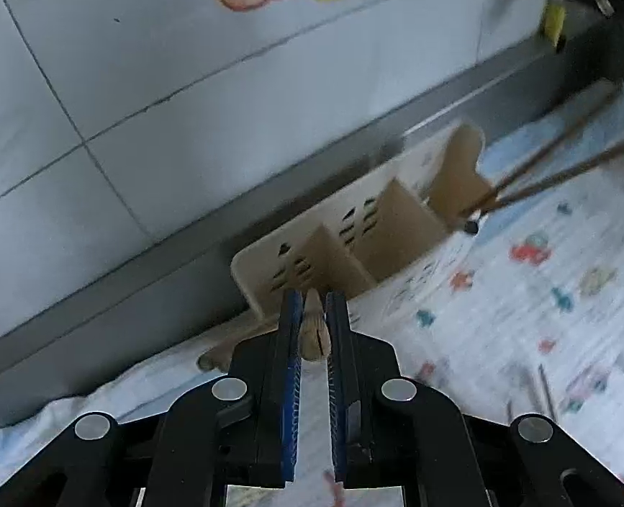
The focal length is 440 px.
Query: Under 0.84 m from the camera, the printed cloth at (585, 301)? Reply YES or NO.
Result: YES.
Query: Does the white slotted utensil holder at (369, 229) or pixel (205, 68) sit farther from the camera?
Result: white slotted utensil holder at (369, 229)
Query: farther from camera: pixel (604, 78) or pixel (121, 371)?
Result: pixel (604, 78)
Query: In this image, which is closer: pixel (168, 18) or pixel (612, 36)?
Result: pixel (168, 18)
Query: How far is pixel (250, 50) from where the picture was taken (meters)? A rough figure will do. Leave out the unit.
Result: 0.24
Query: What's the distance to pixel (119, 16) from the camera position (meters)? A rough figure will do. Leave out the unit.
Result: 0.18
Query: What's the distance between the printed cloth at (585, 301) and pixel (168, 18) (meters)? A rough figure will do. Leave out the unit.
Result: 0.41
